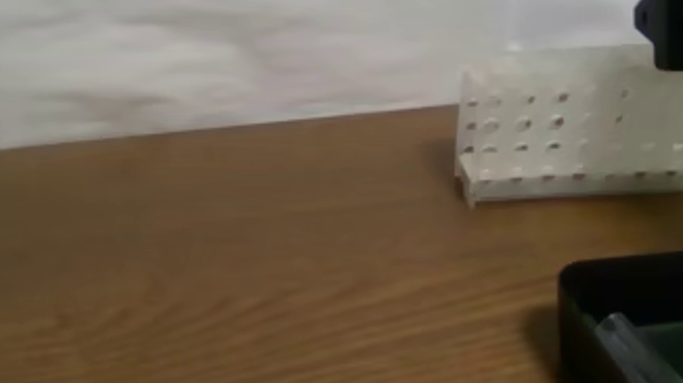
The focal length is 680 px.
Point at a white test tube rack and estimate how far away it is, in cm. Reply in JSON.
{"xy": [591, 132], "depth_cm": 46.6}
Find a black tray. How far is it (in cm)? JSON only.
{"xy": [665, 300], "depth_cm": 35.4}
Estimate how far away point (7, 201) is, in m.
0.54
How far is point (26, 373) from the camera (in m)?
0.37
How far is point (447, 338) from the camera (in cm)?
36.8
